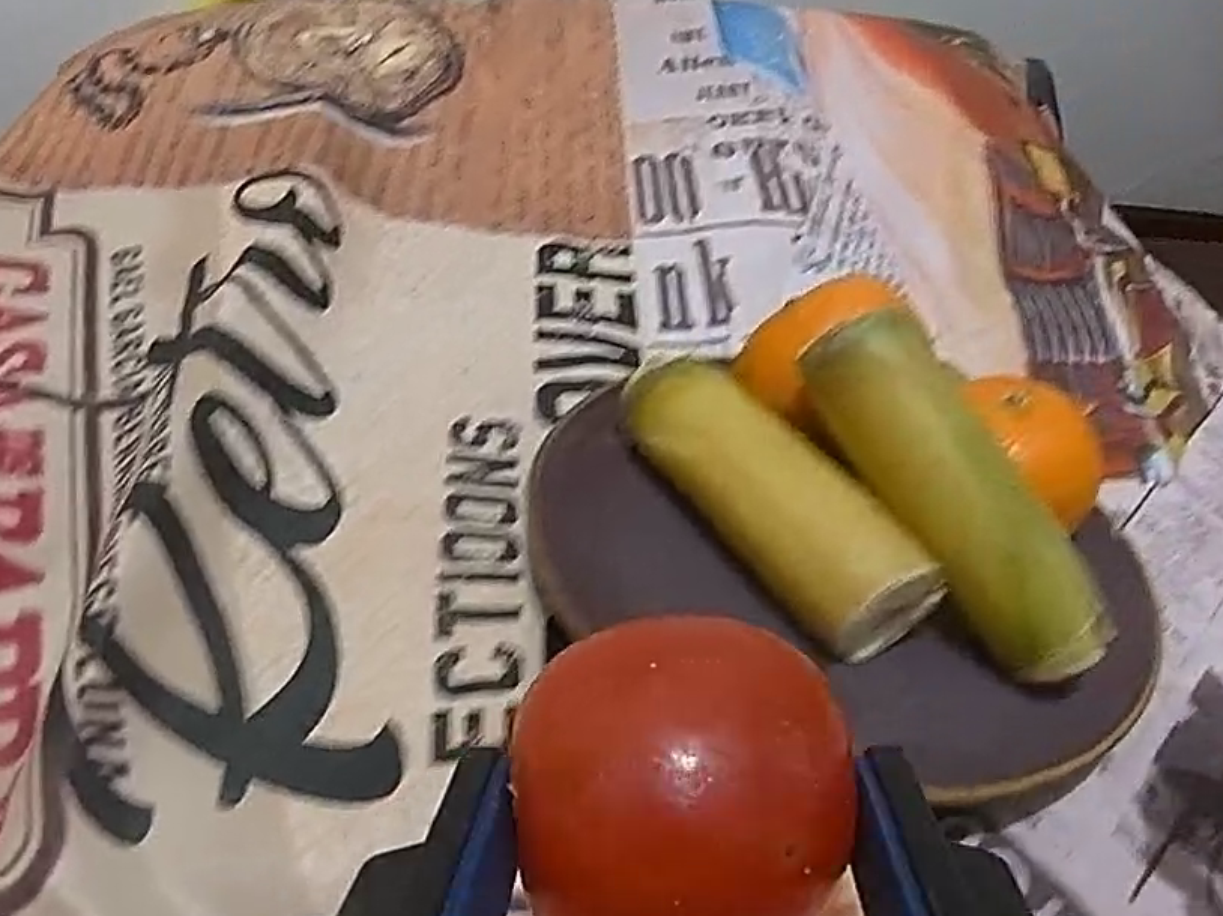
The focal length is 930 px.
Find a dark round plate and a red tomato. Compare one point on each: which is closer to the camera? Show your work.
Dark round plate: pixel (615, 539), depth: about 25.6 cm
Red tomato: pixel (682, 757), depth: about 10.2 cm
Depths: 10.2 < 25.6
Closer to the camera: red tomato
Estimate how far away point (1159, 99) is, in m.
1.561
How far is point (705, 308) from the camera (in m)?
0.371
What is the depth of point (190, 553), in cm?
23.1
